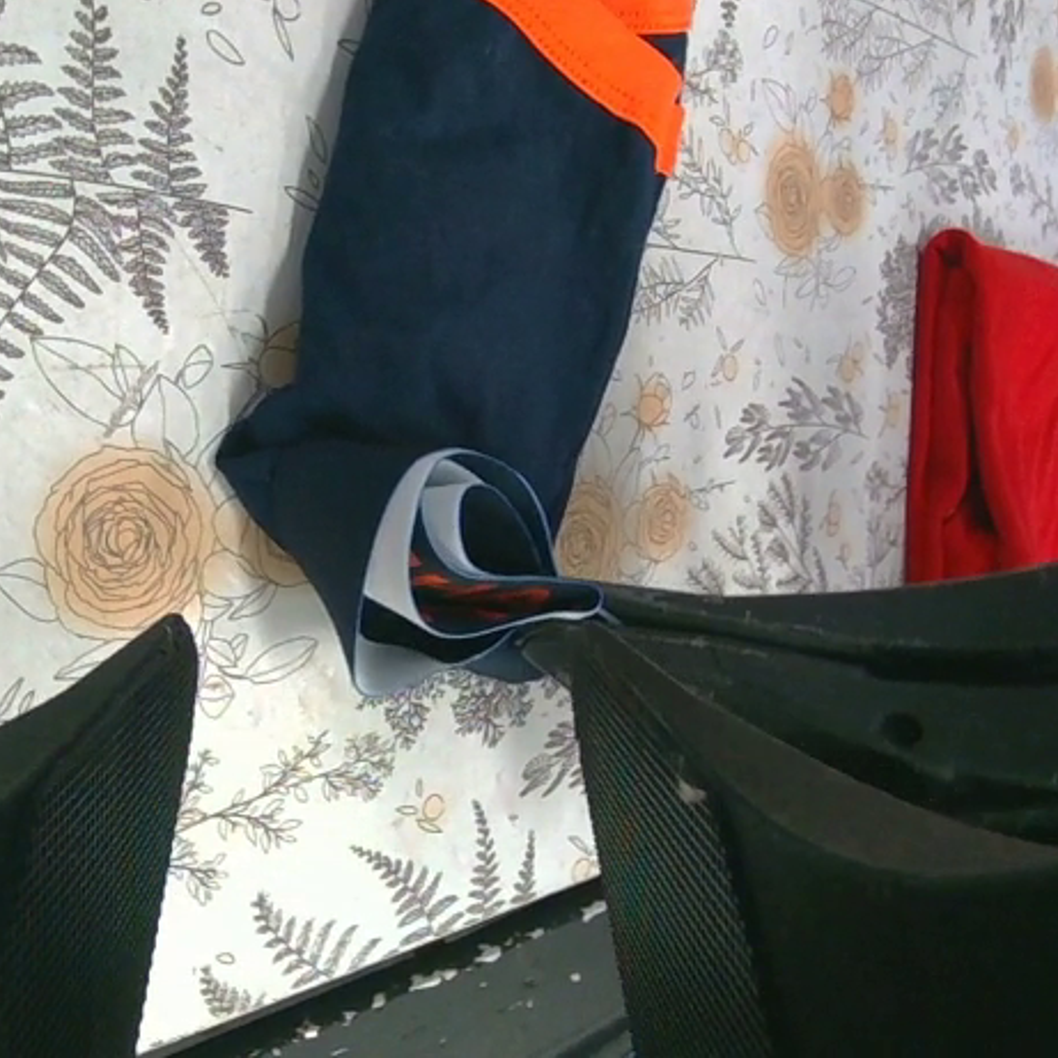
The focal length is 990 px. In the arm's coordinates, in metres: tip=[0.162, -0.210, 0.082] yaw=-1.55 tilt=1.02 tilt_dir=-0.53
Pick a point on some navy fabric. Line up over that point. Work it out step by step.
Navy fabric: at (494, 184)
Where the gripper would land: (149, 589)
Gap right in the image ≈ 0.080 m
Gap up in the image ≈ 0.093 m
Image right, in the arm's axes = (cos(yaw), sin(yaw)) = (cos(-1.55), sin(-1.55)) = (0.021, -1.000)
Image up, in the arm's axes = (-sin(yaw), cos(yaw)) = (1.000, 0.021)
Move = gap right * image right + gap up * image up = 0.080 * (0.021, -1.000) + 0.093 * (1.000, 0.021) = (0.095, -0.078) m
Goal = tip + move = (0.162, -0.210) + (0.095, -0.078) = (0.257, -0.288) m
Length of the move = sqrt(0.095^2 + (-0.078)^2) = 0.123 m
Lined up already (within 0.02 m)? 0.123 >= 0.02, so no
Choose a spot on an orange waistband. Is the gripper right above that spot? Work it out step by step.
Orange waistband: at (581, 3)
Where the gripper would land: (149, 589)
Gap right in the image ≈ 0.102 m
Gap up in the image ≈ 0.140 m
Image right, in the arm's axes = (cos(yaw), sin(yaw)) = (cos(-1.55), sin(-1.55)) = (0.021, -1.000)
Image up, in the arm's axes = (-sin(yaw), cos(yaw)) = (1.000, 0.021)
Move = gap right * image right + gap up * image up = 0.102 * (0.021, -1.000) + 0.140 * (1.000, 0.021) = (0.142, -0.099) m
Goal = tip + move = (0.162, -0.210) + (0.142, -0.099) = (0.304, -0.309) m
Length of the move = sqrt(0.142^2 + (-0.099)^2) = 0.173 m
Lined up (within 0.02 m)? 0.173 >= 0.02, so no
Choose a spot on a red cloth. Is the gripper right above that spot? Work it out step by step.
Red cloth: at (1029, 324)
Where the gripper would land: (149, 589)
Gap right in the image ≈ 0.427 m
Gap up in the image ≈ 0.090 m
Image right, in the arm's axes = (cos(yaw), sin(yaw)) = (cos(-1.55), sin(-1.55)) = (0.021, -1.000)
Image up, in the arm's axes = (-sin(yaw), cos(yaw)) = (1.000, 0.021)
Move = gap right * image right + gap up * image up = 0.427 * (0.021, -1.000) + 0.090 * (1.000, 0.021) = (0.099, -0.425) m
Goal = tip + move = (0.162, -0.210) + (0.099, -0.425) = (0.261, -0.635) m
Length of the move = sqrt(0.099^2 + (-0.425)^2) = 0.436 m
Lined up (within 0.02 m)? 0.436 >= 0.02, so no
